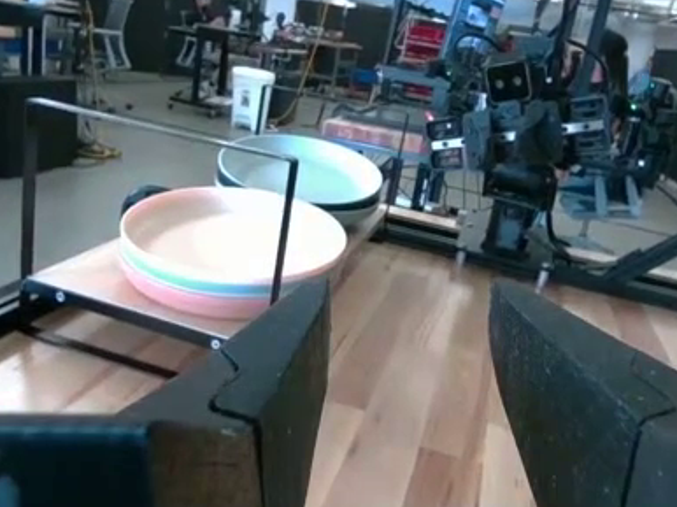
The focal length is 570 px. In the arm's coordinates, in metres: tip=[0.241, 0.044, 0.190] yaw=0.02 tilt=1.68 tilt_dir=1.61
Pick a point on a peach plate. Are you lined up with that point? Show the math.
Peach plate: at (199, 230)
Going straight down, the gripper lands: below the image
Error right in the image ≈ -0.147 m
Error up in the image ≈ 0.400 m
Image right, in the arm's axes = (cos(yaw), sin(yaw)) = (cos(0.02), sin(0.02)) = (1.000, 0.020)
Image up, in the arm's axes = (-sin(yaw), cos(yaw)) = (-0.020, 1.000)
Move = error right × image right + error up × image up = -0.147 × (1.000, 0.020) + 0.400 × (-0.020, 1.000) = (-0.155, 0.397) m
New position = tip + move = (0.241, 0.044) + (-0.155, 0.397) = (0.086, 0.441) m
Length of the move = √((-0.155)² + 0.397²) = 0.426 m
Lined up (within 0.02 m)? 0.426 ≥ 0.02, so no
